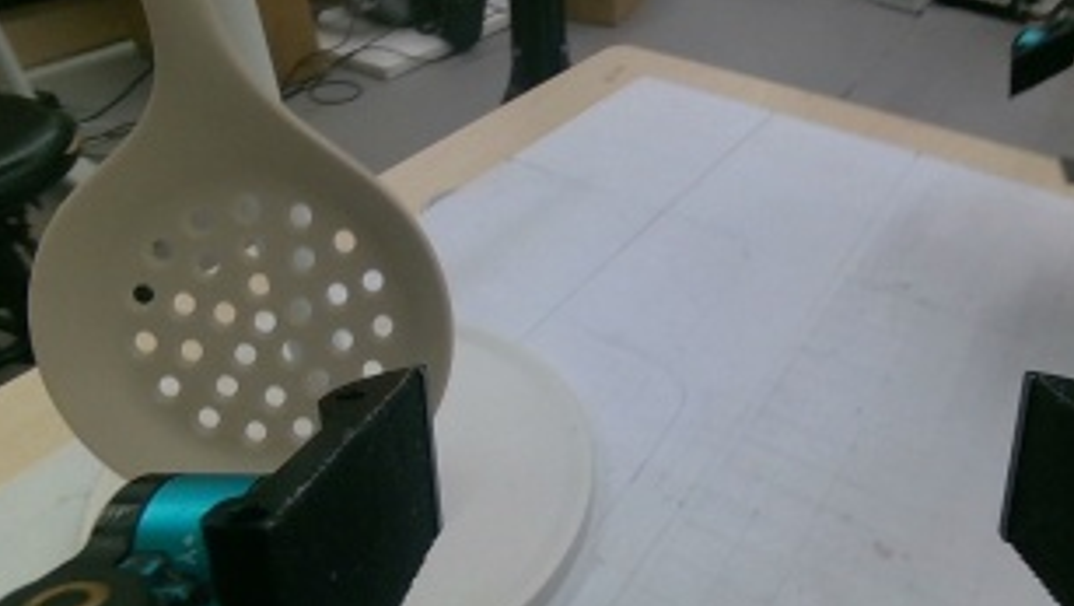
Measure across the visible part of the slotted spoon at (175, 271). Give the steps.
Physical size ≈ 9.8 cm
Endpoints: (45, 380), (327, 144)
Apparent size = √((327 - 45)² + (380 - 144)²) = 368 px
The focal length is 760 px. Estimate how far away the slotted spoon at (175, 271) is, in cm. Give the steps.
Depth = focal length × physical size / apparent size = 760 × 9.8 / 368 = 20.2 cm
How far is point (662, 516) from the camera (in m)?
0.334
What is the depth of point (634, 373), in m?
0.400
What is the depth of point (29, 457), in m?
0.346
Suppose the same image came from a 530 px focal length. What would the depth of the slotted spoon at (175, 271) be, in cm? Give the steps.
Depth = focal length × physical size / apparent size = 530 × 9.8 / 368 = 14.1 cm
